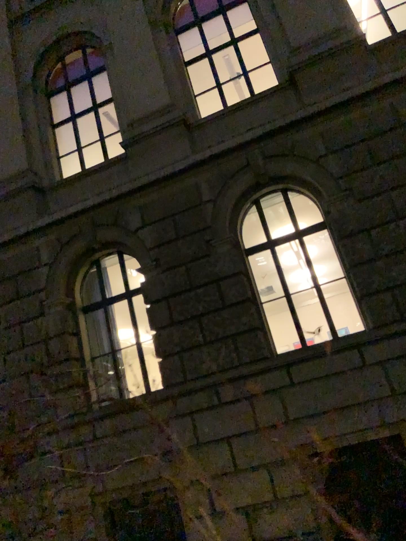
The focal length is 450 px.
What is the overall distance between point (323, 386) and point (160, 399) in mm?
472

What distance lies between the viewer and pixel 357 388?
1270mm

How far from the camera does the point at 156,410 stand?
1.33m

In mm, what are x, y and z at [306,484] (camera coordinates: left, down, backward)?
(-223, 467, -965)

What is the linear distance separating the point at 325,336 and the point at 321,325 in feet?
0.16

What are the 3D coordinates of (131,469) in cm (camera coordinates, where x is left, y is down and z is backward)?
(23, 67, -148)

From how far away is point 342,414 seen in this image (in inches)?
35.4

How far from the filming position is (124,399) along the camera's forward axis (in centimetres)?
135

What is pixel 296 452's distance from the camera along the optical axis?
97cm

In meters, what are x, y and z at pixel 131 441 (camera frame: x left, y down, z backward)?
(0.22, 0.56, -1.43)

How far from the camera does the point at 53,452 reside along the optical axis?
4.60ft

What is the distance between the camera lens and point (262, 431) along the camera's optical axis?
1156 mm

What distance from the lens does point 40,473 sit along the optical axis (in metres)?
1.39

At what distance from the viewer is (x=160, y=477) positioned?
56.7 inches
